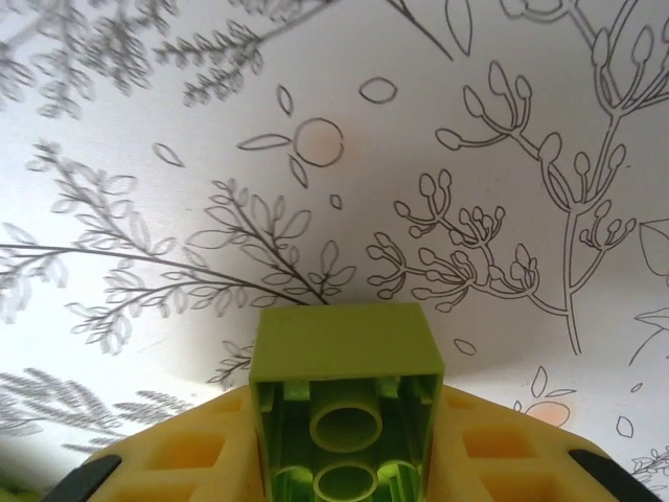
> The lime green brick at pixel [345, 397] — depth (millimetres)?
73 mm from the camera.
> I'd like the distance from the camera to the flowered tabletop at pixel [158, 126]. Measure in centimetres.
I'd say 7.2 cm.
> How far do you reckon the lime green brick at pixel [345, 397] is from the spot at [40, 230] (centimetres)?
Just about 6.8 cm.
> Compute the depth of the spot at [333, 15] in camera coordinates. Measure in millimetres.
The camera is 66 mm from the spot at [333, 15].
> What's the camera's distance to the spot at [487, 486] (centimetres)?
Estimated at 5.6 cm.
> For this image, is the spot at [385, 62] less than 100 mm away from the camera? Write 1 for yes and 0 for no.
1
